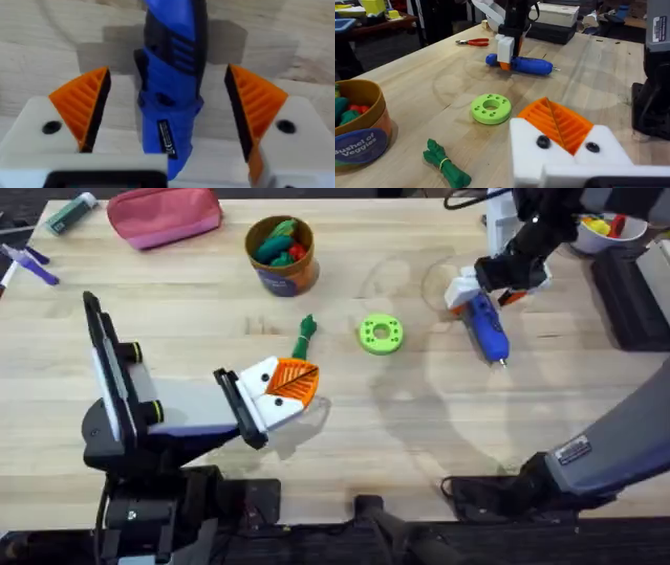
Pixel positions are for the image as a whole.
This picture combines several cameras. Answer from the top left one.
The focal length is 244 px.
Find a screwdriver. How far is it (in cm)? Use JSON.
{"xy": [173, 21], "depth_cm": 15.9}
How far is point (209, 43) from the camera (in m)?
0.21
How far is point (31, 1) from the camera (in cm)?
18.8
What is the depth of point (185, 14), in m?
0.16
